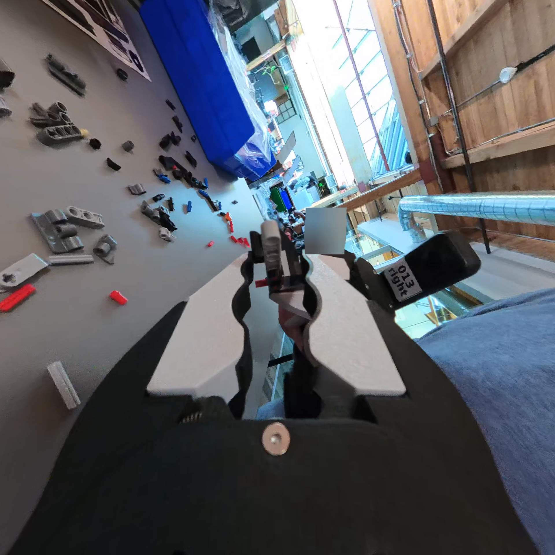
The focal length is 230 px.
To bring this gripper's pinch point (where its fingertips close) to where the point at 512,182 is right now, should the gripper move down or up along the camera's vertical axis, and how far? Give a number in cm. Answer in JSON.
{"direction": "up", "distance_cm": 116.4}

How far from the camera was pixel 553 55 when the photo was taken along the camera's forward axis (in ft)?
6.62

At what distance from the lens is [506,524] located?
42 mm

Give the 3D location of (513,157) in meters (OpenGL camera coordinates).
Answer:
(2.761, 1.403, -2.721)

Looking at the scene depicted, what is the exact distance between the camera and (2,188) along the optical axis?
12.0cm

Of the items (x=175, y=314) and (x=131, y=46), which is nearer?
(x=175, y=314)

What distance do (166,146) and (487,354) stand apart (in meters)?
0.42

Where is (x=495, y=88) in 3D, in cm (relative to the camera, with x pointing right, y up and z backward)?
(244.8, 212.3, -262.1)

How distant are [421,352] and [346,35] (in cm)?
649.8

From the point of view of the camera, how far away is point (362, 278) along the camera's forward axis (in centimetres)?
22.6

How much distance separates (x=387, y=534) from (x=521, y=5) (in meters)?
3.88

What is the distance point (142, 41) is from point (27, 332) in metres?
0.47

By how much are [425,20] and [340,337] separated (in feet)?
16.04

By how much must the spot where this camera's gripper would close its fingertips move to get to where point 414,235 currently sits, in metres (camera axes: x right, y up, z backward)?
(2.670, 0.796, -4.371)

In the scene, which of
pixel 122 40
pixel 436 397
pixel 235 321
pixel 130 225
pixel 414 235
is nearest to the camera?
pixel 436 397

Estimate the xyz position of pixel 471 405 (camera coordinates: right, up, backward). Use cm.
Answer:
(15.4, -10.2, -18.5)

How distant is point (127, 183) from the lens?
209mm

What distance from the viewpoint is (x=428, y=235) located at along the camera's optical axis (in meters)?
4.53

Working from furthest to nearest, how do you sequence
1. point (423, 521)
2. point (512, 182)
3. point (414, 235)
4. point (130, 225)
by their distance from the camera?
point (414, 235) > point (512, 182) > point (130, 225) > point (423, 521)

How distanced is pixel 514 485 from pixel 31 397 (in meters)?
0.26

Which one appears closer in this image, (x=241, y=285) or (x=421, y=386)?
(x=421, y=386)

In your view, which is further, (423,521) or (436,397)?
(436,397)

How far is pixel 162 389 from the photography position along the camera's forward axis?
63 mm

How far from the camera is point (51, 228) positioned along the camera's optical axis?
132mm

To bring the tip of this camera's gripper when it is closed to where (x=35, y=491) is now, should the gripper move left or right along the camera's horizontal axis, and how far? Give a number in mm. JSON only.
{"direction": "left", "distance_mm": 95}

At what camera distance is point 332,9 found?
457.1 centimetres

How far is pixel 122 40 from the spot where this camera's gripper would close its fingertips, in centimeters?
38.2
